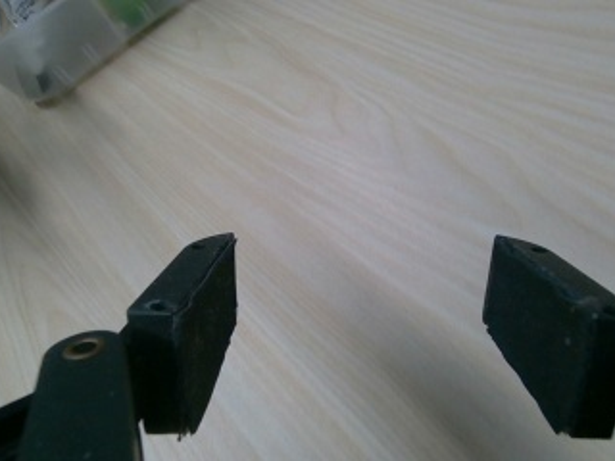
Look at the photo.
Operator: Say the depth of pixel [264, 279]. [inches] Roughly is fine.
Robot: 7 in
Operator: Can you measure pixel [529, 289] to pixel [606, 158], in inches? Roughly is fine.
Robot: 5 in
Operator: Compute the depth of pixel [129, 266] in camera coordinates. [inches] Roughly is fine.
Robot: 8 in
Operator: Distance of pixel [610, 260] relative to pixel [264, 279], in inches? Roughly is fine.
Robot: 5 in
